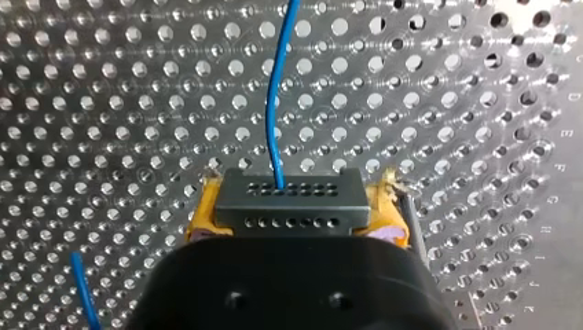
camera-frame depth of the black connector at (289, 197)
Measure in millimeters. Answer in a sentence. In this image, the depth of the black connector at (289, 197) is roughly 119 mm.
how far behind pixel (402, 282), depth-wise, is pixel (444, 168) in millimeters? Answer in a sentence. Along the optical axis, pixel (444, 168) lies beyond pixel (402, 282) by 169 mm.
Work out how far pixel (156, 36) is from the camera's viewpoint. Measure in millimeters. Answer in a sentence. Pixel (156, 36) has a depth from the camera of 242 mm.
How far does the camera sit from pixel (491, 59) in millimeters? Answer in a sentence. The camera's distance to pixel (491, 59) comes out to 218 mm.
